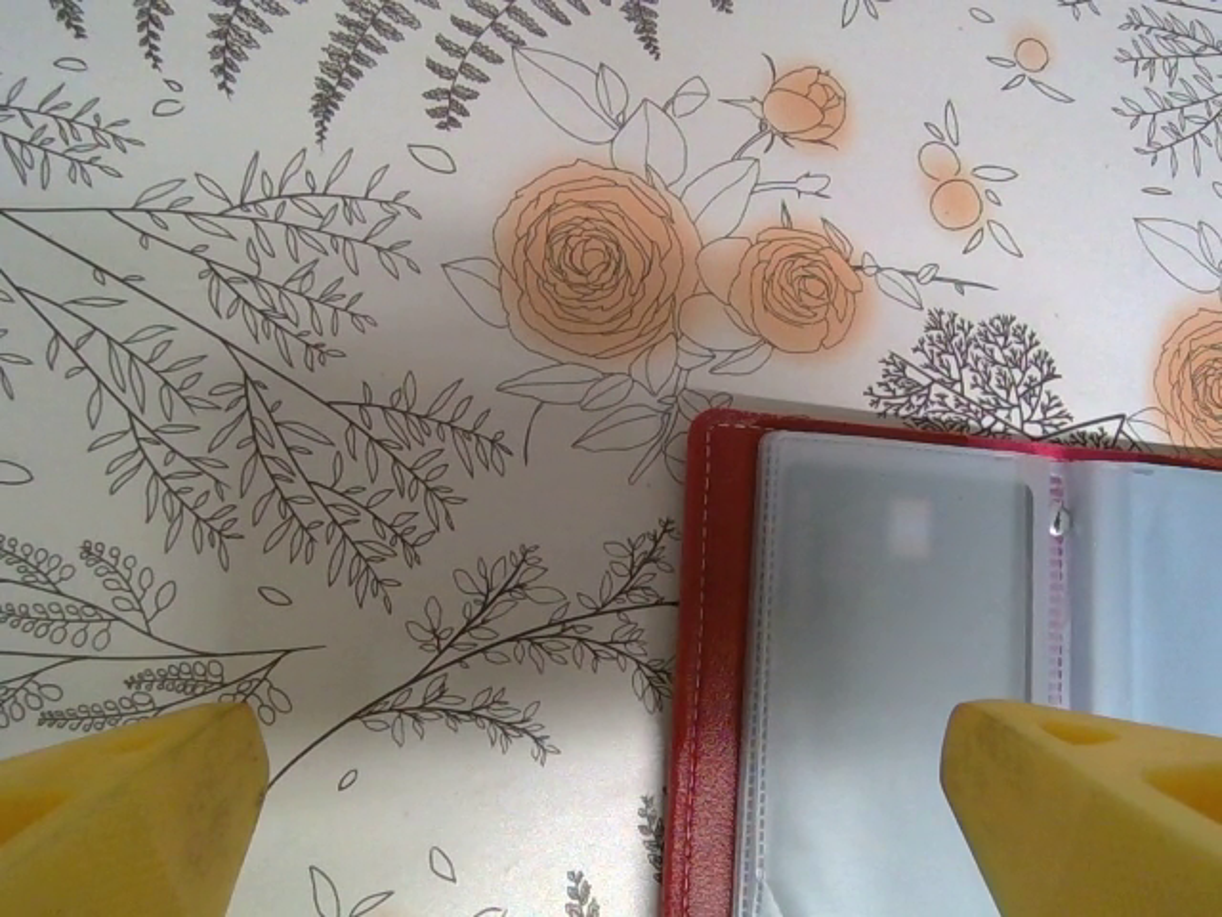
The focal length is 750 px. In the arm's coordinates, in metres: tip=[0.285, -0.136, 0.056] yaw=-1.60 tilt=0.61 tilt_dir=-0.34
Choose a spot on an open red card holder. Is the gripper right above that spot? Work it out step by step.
Open red card holder: pixel (709, 669)
Going straight down, the gripper lands at: (580, 677)
Error right in the picture ≈ 0.024 m
Error up in the picture ≈ 0.001 m
Picture right, in the arm's axes = (cos(yaw), sin(yaw)) = (cos(-1.60), sin(-1.60)) = (-0.029, -1.000)
Picture up, in the arm's axes = (-sin(yaw), cos(yaw)) = (1.000, -0.029)
Move = error right × picture right + error up × picture up = 0.024 × (-0.029, -1.000) + 0.001 × (1.000, -0.029) = (0.000, -0.024) m
Goal = tip + move = (0.285, -0.136) + (0.000, -0.024) = (0.285, -0.160) m
Length of the move = √(0.000² + (-0.024)²) = 0.024 m
Lined up (within 0.02 m)? 0.024 ≥ 0.02, so no
